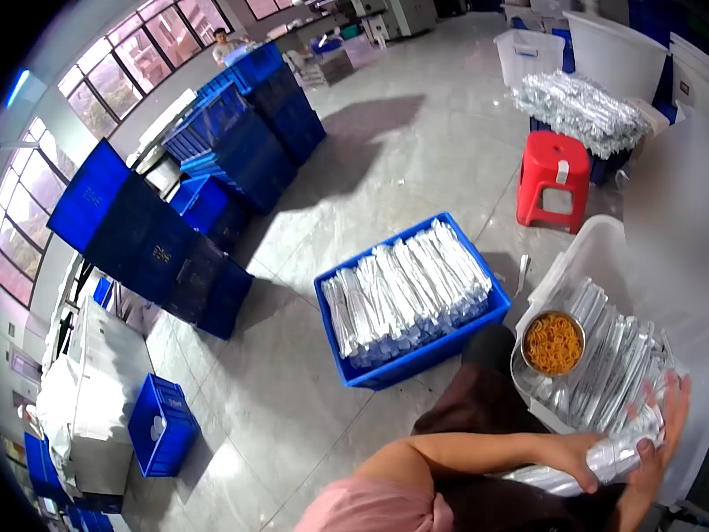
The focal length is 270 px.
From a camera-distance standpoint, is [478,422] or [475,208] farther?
[475,208]

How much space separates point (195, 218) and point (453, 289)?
4.852 ft

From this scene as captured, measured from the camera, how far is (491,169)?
116.8 cm

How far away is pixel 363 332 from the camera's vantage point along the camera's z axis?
2.571ft

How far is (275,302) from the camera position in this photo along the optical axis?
4.179 feet

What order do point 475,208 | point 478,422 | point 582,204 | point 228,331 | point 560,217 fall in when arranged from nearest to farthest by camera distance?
point 478,422, point 582,204, point 560,217, point 475,208, point 228,331

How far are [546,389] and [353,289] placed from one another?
0.643 metres

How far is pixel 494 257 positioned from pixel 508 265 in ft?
0.239

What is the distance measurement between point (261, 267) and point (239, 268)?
12.9cm

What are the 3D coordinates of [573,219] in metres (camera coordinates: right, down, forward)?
(0.855, -0.203, 0.809)

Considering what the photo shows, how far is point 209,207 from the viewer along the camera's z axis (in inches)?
58.93

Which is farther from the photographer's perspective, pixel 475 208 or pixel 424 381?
pixel 475 208

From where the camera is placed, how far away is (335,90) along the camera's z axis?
239.5 cm

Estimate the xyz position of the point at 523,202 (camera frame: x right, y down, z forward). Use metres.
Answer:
(0.648, -0.263, 0.896)

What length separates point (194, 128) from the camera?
1.130m

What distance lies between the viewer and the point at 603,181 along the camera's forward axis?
83.0 centimetres

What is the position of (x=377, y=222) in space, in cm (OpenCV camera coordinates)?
(10.7, -20.4, 128.1)

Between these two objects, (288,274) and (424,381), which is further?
(288,274)

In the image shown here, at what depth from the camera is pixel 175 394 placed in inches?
47.05

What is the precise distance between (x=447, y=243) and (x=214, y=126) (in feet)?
4.361

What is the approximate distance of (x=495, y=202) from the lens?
1095mm

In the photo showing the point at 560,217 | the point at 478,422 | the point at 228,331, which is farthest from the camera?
the point at 228,331

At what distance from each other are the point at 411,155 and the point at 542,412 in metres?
1.420
